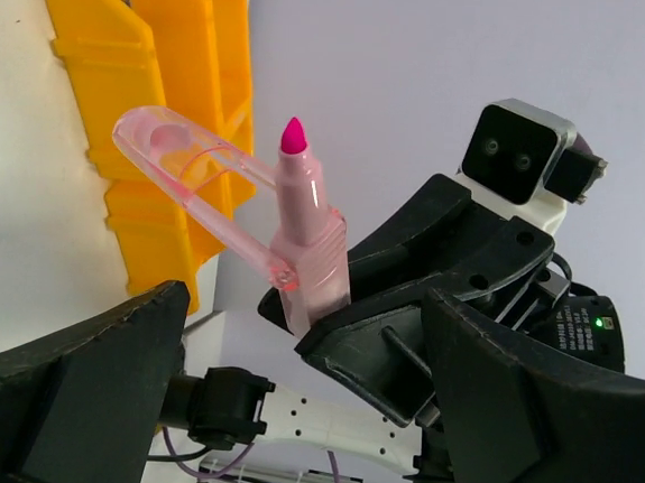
The range from the camera to the spot at <134, 377> is 0.110 metres.
The range from the camera to the spot at <442, 463> is 0.485 metres.
The range from the camera to the spot at <6, 476> is 0.069 metres.
The range from the camera to the spot at <604, 204> is 0.752 metres.
The range from the camera to the spot at <2, 189> is 0.289 metres.
The range from the camera to the spot at <0, 98> is 0.278 metres.
In the real scene, the spot at <102, 47> and the spot at <134, 377> are separated by 0.285 metres, point to point.
